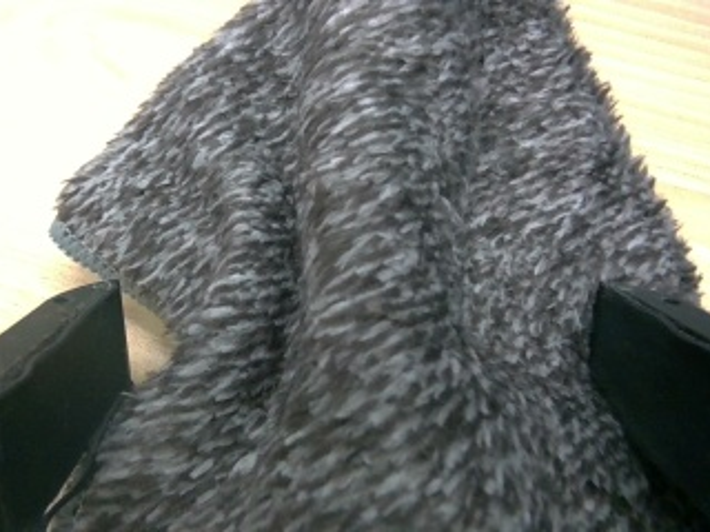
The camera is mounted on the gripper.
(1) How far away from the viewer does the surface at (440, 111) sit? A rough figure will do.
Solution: 0.07 m
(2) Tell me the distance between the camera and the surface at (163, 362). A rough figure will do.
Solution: 0.09 m
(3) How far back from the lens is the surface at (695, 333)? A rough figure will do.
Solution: 0.07 m
